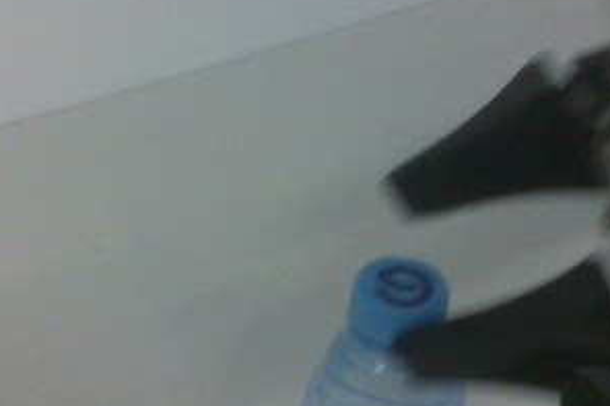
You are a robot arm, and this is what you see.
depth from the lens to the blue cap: 300 millimeters
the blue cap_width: 33 millimeters
